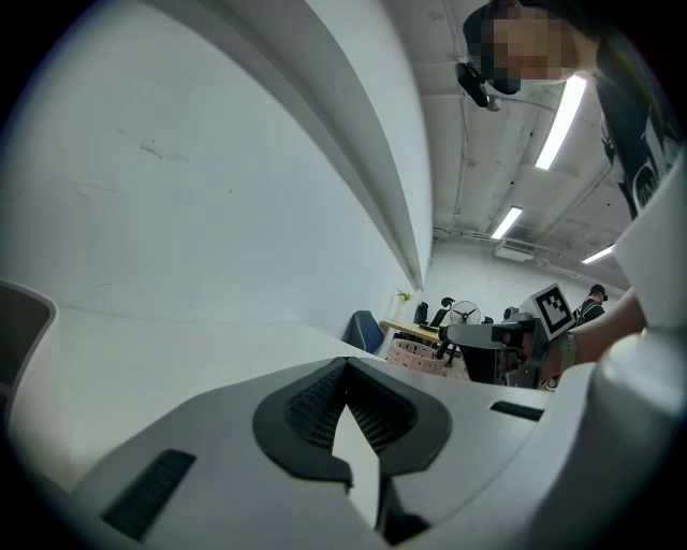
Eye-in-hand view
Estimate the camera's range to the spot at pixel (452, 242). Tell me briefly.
The depth is 4.43 metres.
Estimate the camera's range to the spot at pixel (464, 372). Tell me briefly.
The depth is 2.43 metres.
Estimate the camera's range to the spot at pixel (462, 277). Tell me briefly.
The depth is 4.12 metres.
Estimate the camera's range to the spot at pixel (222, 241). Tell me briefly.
The depth is 0.30 metres.
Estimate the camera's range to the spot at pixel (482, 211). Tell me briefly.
The depth is 2.96 metres.
